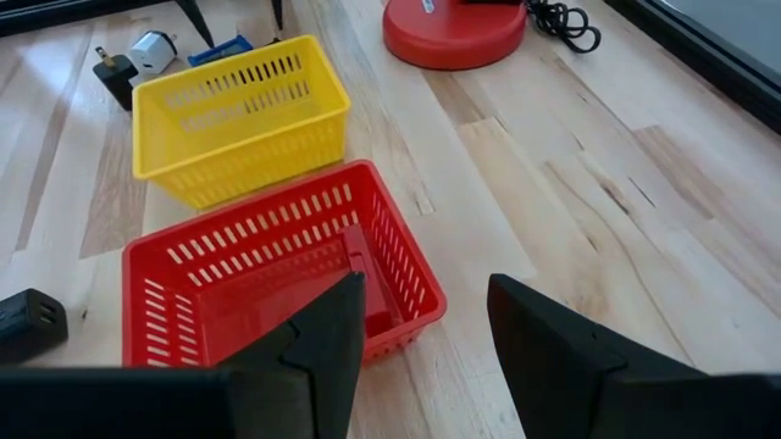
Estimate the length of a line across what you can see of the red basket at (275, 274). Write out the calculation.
Actual size ≈ 15.1 cm
Edges: (122, 343), (416, 243)
Size in the image = √((416 − 122)² + (343 − 243)²) = 311 px
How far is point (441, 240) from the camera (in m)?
0.276
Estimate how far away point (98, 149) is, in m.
0.364
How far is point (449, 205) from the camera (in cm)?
29.3
